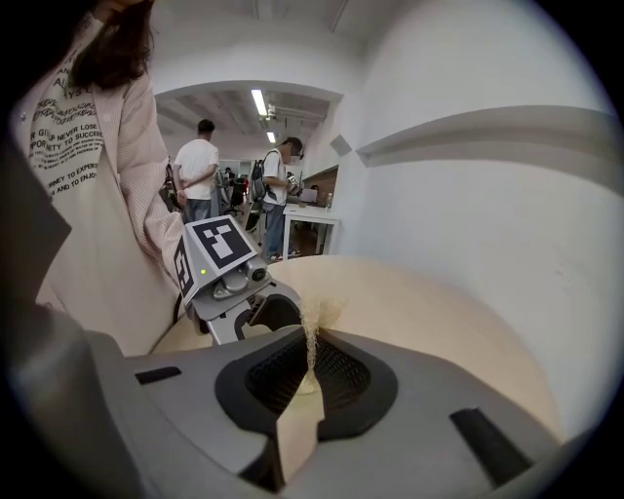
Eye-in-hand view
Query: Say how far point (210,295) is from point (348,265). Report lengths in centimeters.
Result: 44.3 cm.
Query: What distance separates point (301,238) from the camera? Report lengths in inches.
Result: 99.4 in.
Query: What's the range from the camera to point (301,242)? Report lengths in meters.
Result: 2.391 m.
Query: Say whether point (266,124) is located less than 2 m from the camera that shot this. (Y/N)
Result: N.
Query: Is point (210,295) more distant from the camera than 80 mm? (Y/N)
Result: Y.
